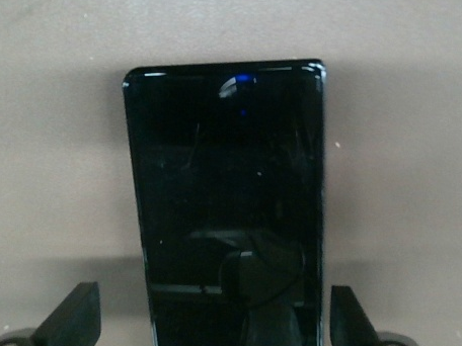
Q: To point directly at the slim black phone located at (227, 135), which way does the arm need to shift in the wrist camera view, upward or downward?
A: up
